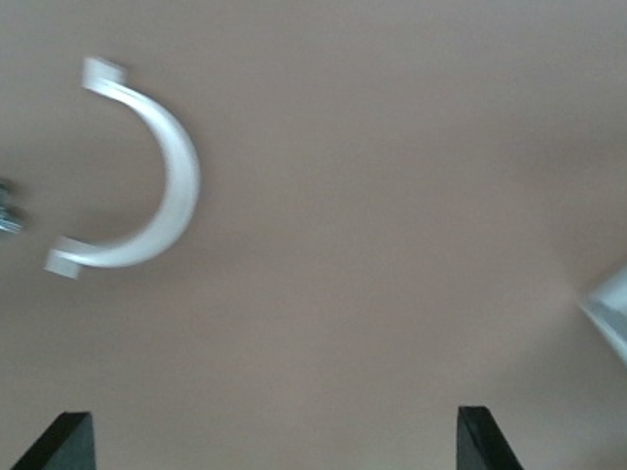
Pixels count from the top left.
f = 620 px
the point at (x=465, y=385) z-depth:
65 centimeters
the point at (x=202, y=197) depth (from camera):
55 centimeters
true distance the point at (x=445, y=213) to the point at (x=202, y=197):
22 centimeters
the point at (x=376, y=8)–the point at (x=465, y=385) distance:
39 centimeters
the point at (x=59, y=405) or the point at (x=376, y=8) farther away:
the point at (x=59, y=405)
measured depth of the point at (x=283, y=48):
51 centimeters
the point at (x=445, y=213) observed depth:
58 centimeters
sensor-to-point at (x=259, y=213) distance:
56 centimeters
